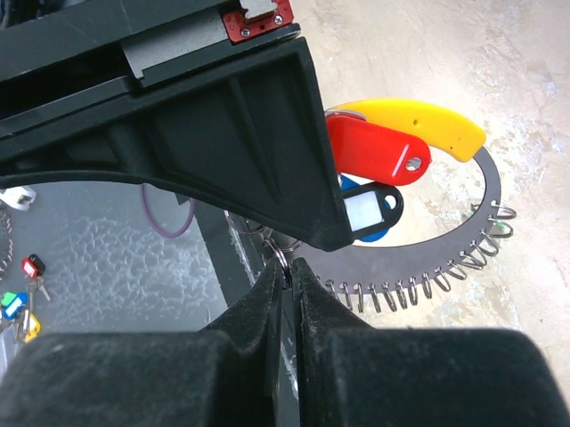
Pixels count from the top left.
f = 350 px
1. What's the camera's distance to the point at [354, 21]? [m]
Around 0.519 metres
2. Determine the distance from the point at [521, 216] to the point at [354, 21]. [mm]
Around 360 millimetres
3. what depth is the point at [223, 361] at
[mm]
Around 40 millimetres
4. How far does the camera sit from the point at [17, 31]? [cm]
Around 8.2 centimetres
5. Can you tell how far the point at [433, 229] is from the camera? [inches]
Around 16.8 inches
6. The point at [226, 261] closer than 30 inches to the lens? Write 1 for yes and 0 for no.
1
